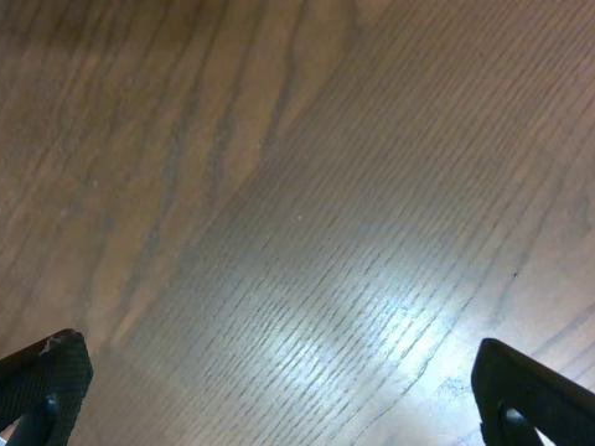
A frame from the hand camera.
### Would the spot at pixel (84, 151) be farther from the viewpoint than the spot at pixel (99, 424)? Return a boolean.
False

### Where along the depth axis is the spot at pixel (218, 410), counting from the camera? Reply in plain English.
It's about 9.8 in away.

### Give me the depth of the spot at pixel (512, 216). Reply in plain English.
I'd estimate 9.3 in.

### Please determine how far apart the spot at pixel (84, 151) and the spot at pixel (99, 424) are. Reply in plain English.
It's about 6.6 in.

